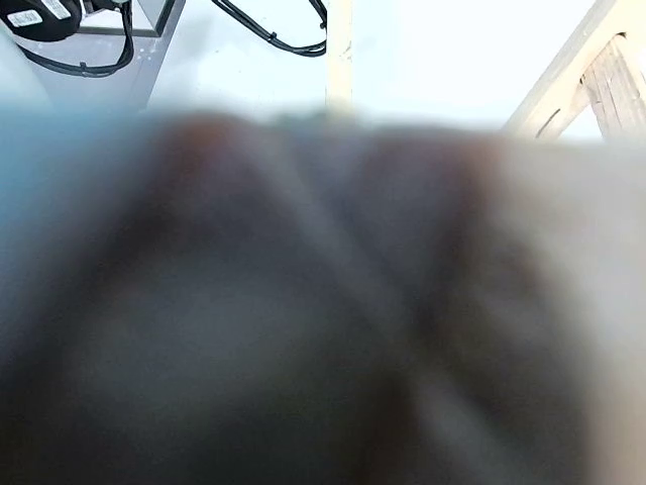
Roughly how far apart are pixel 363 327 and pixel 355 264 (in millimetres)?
15

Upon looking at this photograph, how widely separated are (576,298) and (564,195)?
0.030m

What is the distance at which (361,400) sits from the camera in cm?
4.8

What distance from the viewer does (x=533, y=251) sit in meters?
0.070

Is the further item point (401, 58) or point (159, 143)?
point (401, 58)

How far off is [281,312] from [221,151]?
0.176 ft

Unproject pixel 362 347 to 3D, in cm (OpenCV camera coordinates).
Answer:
(0.6, 1.7, 5.4)

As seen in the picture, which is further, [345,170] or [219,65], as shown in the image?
[219,65]

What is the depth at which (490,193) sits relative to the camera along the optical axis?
0.275 feet

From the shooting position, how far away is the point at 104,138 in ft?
0.271

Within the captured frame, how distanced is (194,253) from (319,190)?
34 mm

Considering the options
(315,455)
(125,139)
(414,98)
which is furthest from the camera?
(414,98)

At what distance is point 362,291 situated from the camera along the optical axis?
62 mm

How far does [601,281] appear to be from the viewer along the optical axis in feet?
0.209

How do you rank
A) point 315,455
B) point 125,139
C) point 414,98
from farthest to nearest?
point 414,98
point 125,139
point 315,455

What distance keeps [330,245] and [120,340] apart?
4.2cm

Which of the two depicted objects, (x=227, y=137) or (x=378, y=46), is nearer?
(x=227, y=137)

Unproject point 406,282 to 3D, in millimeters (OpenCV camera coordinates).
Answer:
(16, 6, 65)

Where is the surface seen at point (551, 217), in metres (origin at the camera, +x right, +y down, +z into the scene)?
(0.055, -0.009, 0.076)

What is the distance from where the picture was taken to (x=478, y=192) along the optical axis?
0.276 ft

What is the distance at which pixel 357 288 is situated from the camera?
0.204 feet

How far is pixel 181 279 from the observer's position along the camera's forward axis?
2.36 inches

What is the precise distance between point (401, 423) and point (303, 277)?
0.101ft
